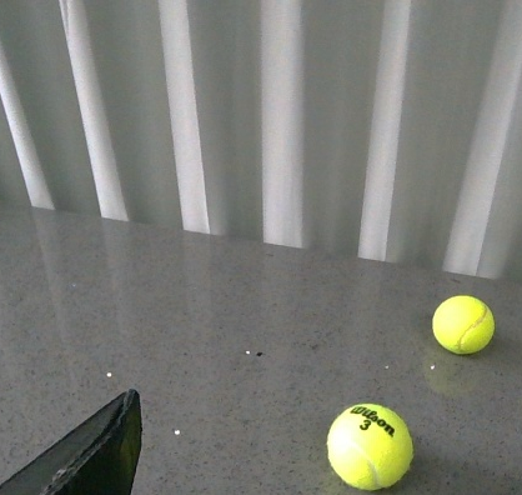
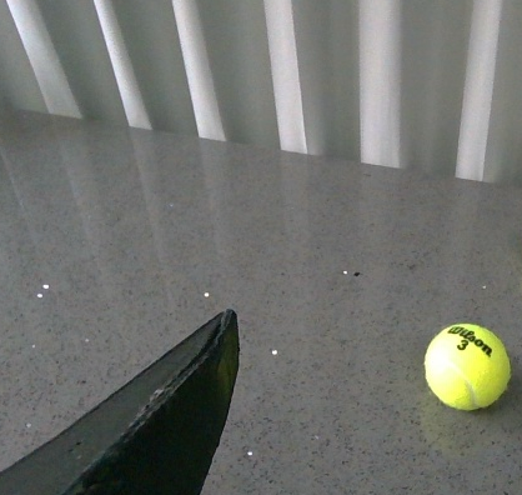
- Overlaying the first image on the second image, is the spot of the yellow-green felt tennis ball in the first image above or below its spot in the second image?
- Below.
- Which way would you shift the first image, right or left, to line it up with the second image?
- Right.
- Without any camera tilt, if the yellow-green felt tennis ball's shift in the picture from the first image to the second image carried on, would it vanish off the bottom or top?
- Top.
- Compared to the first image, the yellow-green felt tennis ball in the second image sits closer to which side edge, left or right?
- Right.
